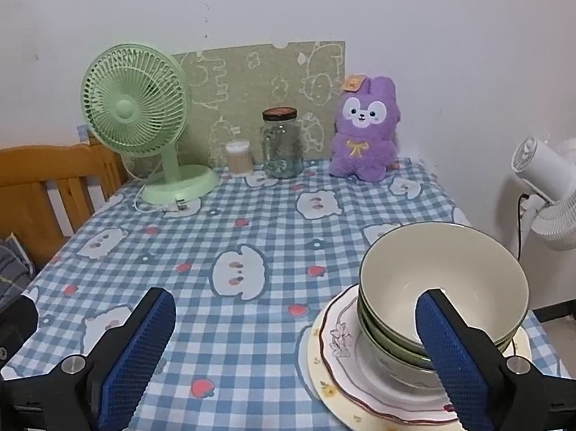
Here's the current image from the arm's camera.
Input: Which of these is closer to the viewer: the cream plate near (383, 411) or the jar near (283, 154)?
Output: The cream plate.
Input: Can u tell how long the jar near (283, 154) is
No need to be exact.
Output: 149 millimeters.
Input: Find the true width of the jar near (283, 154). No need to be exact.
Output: 81 millimeters.
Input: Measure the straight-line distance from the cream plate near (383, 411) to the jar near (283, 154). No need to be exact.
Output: 561 millimeters.
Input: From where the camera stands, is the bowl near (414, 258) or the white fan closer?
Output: The bowl.
